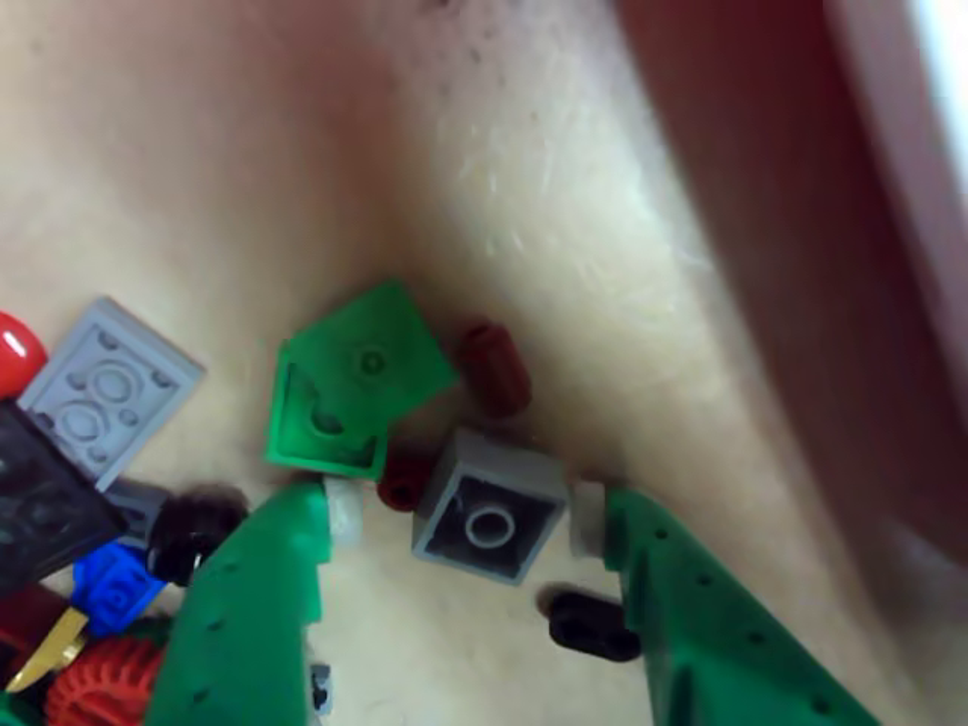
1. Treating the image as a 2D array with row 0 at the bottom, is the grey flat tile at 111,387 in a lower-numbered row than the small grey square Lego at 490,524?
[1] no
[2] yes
1
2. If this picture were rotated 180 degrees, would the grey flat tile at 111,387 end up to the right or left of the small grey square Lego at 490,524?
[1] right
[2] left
1
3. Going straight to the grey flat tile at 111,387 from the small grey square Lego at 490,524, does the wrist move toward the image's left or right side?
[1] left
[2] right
1
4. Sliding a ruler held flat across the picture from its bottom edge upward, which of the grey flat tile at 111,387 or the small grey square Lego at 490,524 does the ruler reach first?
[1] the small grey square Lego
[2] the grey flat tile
1
